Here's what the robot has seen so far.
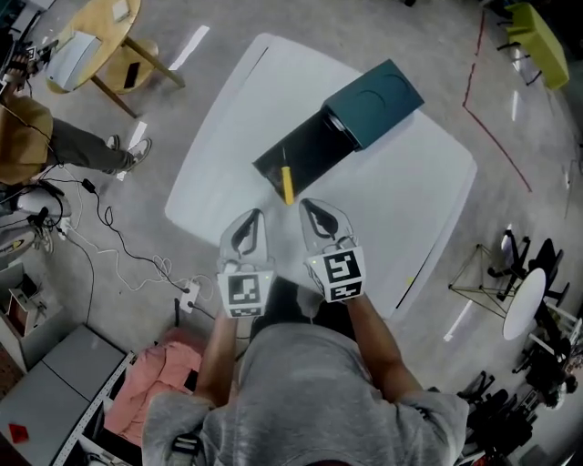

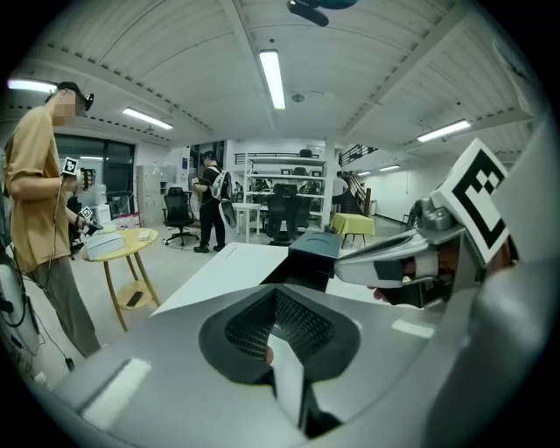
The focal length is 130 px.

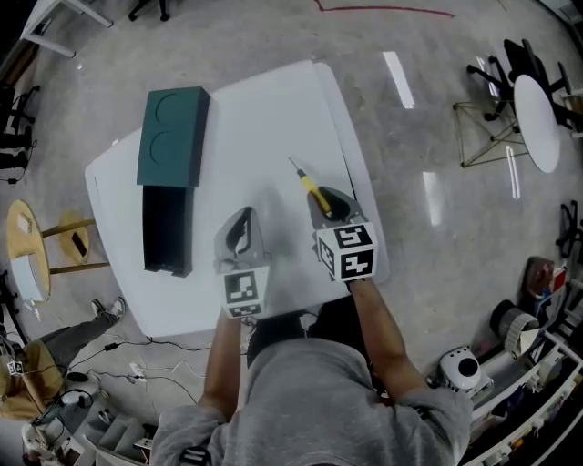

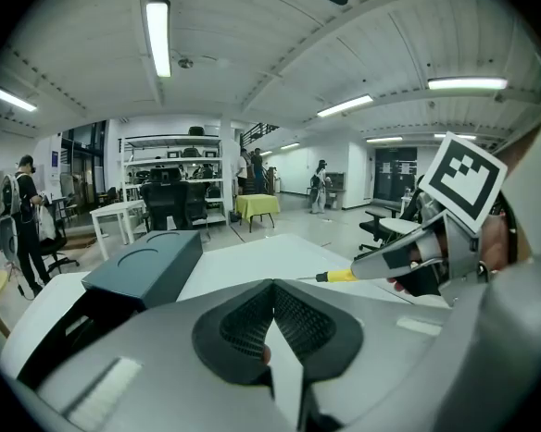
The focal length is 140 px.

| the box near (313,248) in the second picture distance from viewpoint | 0.39 m. |
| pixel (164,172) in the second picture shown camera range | 3.31 m. |
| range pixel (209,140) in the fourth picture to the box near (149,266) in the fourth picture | 2.96 m. |
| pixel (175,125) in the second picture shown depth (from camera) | 2.55 m. |
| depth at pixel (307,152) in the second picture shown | 2.81 m. |
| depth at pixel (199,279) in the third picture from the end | 0.32 m. |
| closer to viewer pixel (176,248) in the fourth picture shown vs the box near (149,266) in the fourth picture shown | The box near (149,266) in the fourth picture shown. |
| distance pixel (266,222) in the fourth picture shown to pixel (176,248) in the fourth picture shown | 2.99 m. |
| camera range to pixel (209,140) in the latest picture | 2.46 m. |
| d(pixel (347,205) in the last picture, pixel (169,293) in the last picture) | 5.20 m. |
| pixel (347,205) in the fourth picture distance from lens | 4.49 m. |
